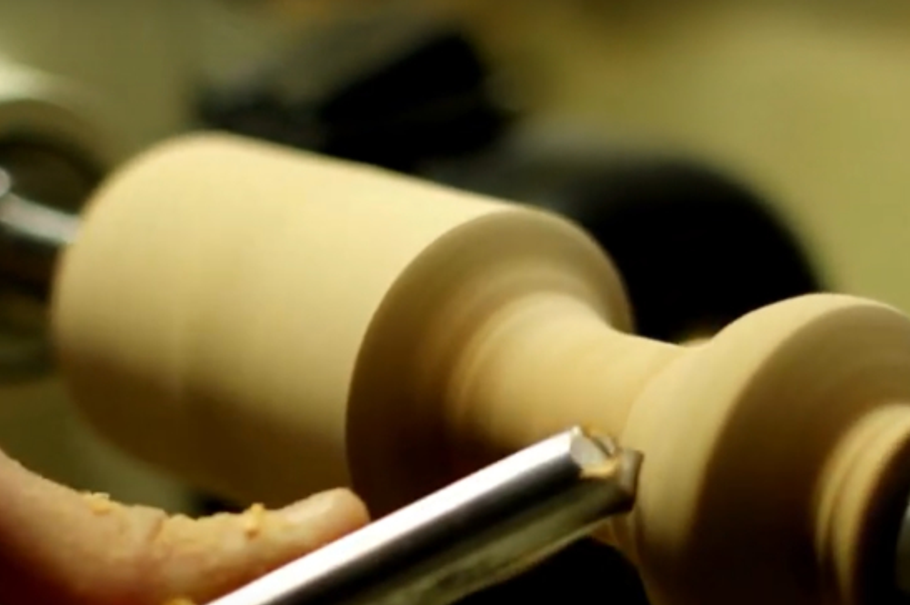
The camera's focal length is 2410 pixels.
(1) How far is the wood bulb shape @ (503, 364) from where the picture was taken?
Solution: The wood bulb shape @ (503, 364) sits about 370 mm away.
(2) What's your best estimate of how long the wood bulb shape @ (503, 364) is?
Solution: Looks like 135 mm.
